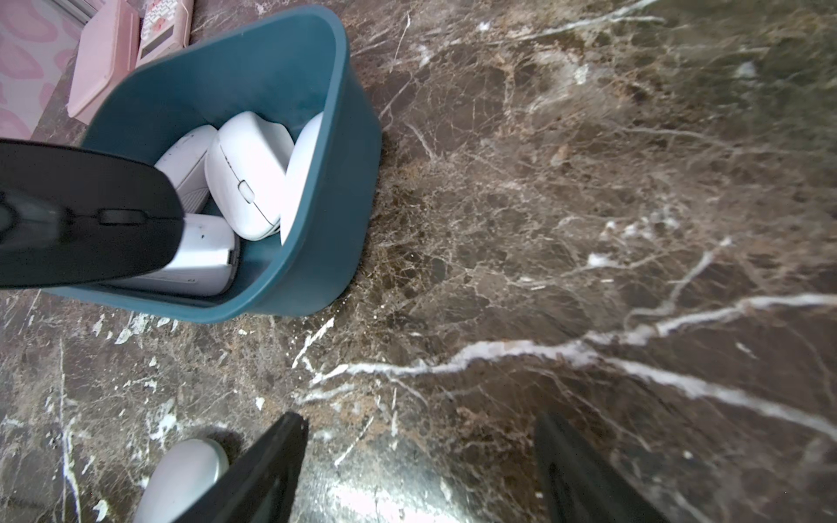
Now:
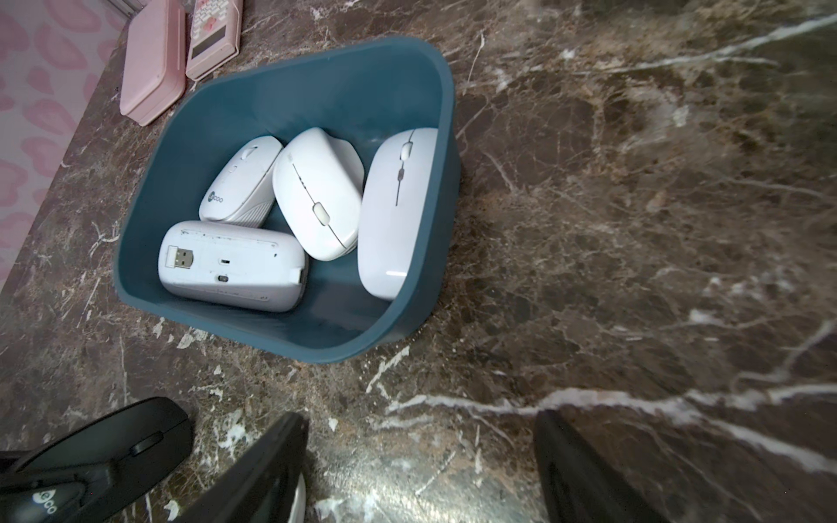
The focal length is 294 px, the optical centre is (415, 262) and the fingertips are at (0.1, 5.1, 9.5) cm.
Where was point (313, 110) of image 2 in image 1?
[245, 95]
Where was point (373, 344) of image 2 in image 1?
[280, 306]
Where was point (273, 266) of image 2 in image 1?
[201, 247]
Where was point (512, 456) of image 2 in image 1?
[425, 415]
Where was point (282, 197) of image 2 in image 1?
[212, 180]
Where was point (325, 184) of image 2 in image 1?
[250, 163]
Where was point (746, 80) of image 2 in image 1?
[637, 37]
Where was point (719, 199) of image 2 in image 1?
[614, 148]
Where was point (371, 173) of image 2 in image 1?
[295, 149]
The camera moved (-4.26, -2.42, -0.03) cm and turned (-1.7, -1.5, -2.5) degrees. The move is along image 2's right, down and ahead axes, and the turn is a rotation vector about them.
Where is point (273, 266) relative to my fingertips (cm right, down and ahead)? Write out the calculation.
Same point in image 1: (201, 247)
Lens distortion: small
With the camera's turn undone = (201, 247) rotated by (1.7, 1.5, 2.5) degrees = (213, 230)
Disparity in x = 213 - 273 = -60 px
Pixels from centre = 213 - 415 = -202 px
Depth = (focal length * move right - pixels from centre * move ahead) / disparity = (294 * (-4.26) - (-202) * (-0.03)) / (-60) = (-1252.44 - 6.06) / (-60) = -1258.5 / (-60) = 21.0 cm
Right of the camera = (x - centre x) * depth / focal length = (273 - 415) * 21.0 / 294 = -10.1 cm
Down from the camera = (y - centre y) * depth / focal length = (266 - 262) * 21.0 / 294 = 0.3 cm
From the fingertips = (right, down, depth) - fingertips = (-10.1, 0.3, 21.0) - (0.1, 5.1, 9.5) = (-10.2, -4.8, 11.5) cm
Would closing now pinch that exact spot? no
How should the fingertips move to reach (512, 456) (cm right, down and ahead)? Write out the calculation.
Same point in image 1: (425, 415)
Lens distortion: small
With the camera's turn undone = (425, 415) rotated by (1.7, 1.5, 2.5) degrees = (426, 405)
Disparity in x = 426 - 512 = -86 px
Pixels from centre = 426 - 415 = 11 px
Depth = (focal length * move right - pixels from centre * move ahead) / disparity = (294 * (-4.26) - 11 * (-0.03)) / (-86) = (-1252.44 - (-0.33)) / (-86) = -1252.11 / (-86) = 14.6 cm
Right of the camera ~ 4.8 cm
Down from the camera ~ 9.0 cm
From the fingertips = (right, down, depth) - fingertips = (4.8, 9.0, 14.6) - (0.1, 5.1, 9.5) = (4.7, 3.9, 5.1) cm
Would closing now pinch that exact spot? no
